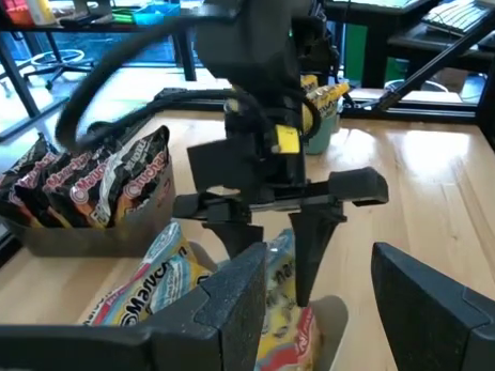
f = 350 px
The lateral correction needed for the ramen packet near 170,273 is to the left.
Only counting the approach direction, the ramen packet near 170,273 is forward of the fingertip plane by 171 mm.
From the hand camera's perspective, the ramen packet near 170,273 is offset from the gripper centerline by 117 mm down.
